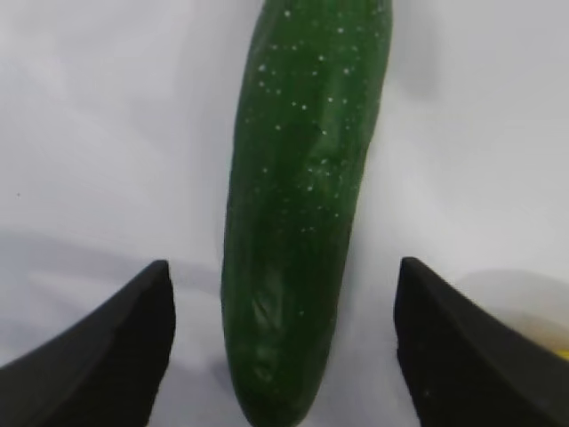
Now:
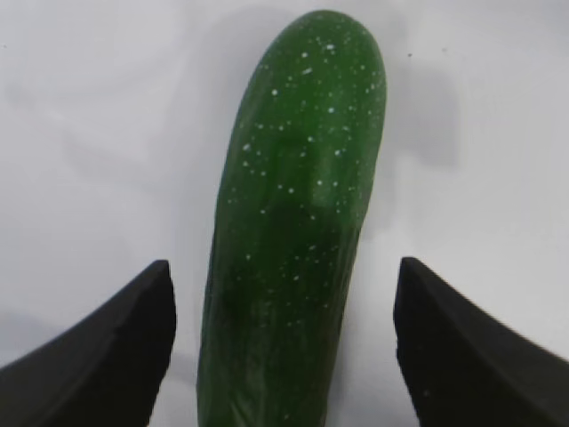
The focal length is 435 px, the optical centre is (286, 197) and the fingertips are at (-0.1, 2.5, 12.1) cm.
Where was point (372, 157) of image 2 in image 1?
[379, 78]
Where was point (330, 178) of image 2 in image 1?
[340, 95]
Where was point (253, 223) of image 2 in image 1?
[269, 139]
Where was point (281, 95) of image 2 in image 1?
[293, 16]
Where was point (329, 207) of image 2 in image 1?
[339, 123]
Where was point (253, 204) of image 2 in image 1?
[269, 122]
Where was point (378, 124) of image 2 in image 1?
[384, 46]
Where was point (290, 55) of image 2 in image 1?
out of view
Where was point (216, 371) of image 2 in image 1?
[239, 275]
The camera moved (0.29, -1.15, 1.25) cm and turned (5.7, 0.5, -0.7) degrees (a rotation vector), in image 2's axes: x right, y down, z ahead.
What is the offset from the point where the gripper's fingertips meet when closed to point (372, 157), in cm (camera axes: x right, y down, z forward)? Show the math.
In image 1: (379, 78)
Lens distortion: small
With the camera's turn undone = (379, 78) rotated by (-5.7, -0.5, 0.7) degrees = (374, 125)
Shift in y = 125 - 157 = -32 px
Pixels from centre = 125 - 197 = -72 px
Depth = (focal length × move down - pixels from centre × move ahead) / shift = (435 × (-1.15) - (-72) × 1.25) / (-32) = (-500.25 - (-90)) / (-32) = -410.25 / (-32) = 12.8 cm
Right of the camera = (x - centre x) × depth / focal length = (372 - 286) × 12.8 / 435 = 2.5 cm
Down from the camera = (y - centre y) × depth / focal length = (157 - 197) × 12.8 / 435 = -1.2 cm
Offset = (right, down, depth) - fingertips = (2.5, -1.2, 12.8) - (-0.1, 2.5, 12.1) = (2.6, -3.7, 0.7) cm
Would the fingertips close on that exact spot? no
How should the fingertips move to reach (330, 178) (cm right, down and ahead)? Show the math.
In image 1: (340, 95)
Lens distortion: small
With the camera's turn undone = (340, 95) rotated by (-5.7, -0.5, 0.7) degrees = (336, 140)
Shift in y = 140 - 178 = -38 px
Pixels from centre = 140 - 197 = -57 px
Depth = (focal length × move down - pixels from centre × move ahead) / shift = (435 × (-1.15) - (-57) × 1.25) / (-38) = (-500.25 - (-71.25)) / (-38) = -429 / (-38) = 11.3 cm
Right of the camera = (x - centre x) × depth / focal length = (330 - 286) × 11.3 / 435 = 1.1 cm
Down from the camera = (y - centre y) × depth / focal length = (178 - 197) × 11.3 / 435 = -0.5 cm
Offset = (right, down, depth) - fingertips = (1.1, -0.5, 11.3) - (-0.1, 2.5, 12.1) = (1.2, -3.0, -0.8) cm
Would the fingertips close on that exact spot? no
